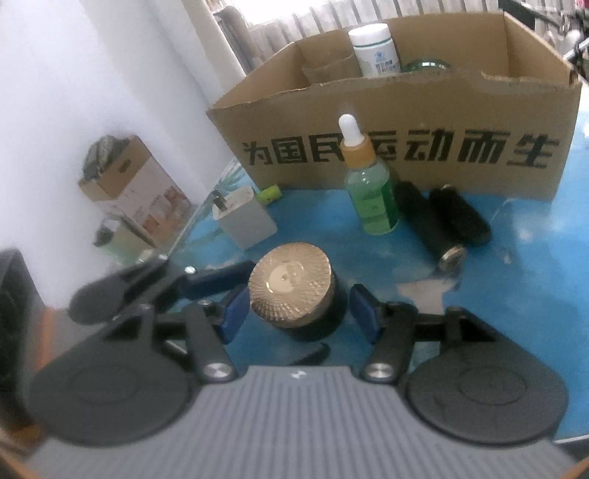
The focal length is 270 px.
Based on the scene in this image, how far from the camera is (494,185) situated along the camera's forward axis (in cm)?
19.0

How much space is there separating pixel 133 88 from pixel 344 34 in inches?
39.56

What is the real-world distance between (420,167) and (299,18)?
2.205 meters

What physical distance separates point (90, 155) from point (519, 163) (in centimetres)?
168.6

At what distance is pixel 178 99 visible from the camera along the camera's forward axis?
106.5 cm

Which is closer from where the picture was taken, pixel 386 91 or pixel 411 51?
pixel 386 91

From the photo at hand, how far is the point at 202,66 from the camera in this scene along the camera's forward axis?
996 millimetres

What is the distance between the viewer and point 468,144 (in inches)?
6.77

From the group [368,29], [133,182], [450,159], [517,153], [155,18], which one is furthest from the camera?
[133,182]

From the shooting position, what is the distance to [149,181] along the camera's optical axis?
1254 mm

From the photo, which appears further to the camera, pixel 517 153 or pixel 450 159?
pixel 450 159

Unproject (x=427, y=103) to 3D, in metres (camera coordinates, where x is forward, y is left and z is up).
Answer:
(0.161, -0.089, 0.088)

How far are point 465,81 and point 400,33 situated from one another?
0.811 feet

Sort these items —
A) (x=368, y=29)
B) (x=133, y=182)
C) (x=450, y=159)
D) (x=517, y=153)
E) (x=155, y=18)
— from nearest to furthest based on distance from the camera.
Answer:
1. (x=517, y=153)
2. (x=450, y=159)
3. (x=368, y=29)
4. (x=155, y=18)
5. (x=133, y=182)

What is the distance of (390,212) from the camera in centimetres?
21.1

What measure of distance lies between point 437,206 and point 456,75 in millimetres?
108

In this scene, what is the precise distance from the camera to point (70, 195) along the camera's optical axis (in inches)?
47.00

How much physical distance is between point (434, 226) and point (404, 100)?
0.311 ft

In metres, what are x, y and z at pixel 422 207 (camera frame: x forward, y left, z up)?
(0.202, -0.098, 0.017)

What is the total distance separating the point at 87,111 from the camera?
1.063 meters

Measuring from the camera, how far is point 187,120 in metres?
1.137

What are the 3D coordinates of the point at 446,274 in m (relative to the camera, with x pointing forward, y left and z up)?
(0.179, -0.109, -0.033)

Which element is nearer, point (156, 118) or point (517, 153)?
point (517, 153)
